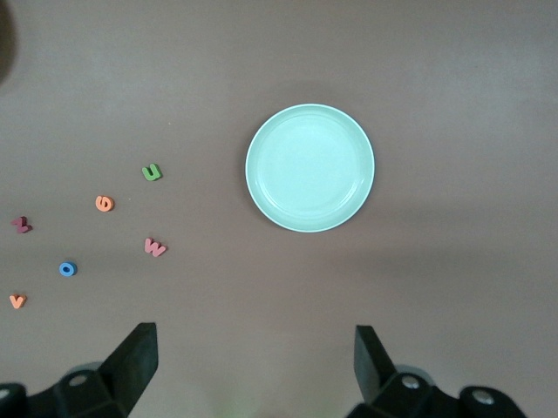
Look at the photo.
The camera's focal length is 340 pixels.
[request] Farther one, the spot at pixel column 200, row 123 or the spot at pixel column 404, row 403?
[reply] the spot at pixel column 200, row 123
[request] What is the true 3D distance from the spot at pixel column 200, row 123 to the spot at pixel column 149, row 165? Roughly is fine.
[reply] 11 cm
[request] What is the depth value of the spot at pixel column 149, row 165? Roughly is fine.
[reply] 54 cm
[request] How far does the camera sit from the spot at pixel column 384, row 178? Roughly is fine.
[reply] 55 cm
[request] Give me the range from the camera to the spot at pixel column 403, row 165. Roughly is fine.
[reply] 54 cm
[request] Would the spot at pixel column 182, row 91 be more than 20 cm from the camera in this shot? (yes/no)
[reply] yes
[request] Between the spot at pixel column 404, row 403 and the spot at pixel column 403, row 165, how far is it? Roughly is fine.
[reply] 49 cm
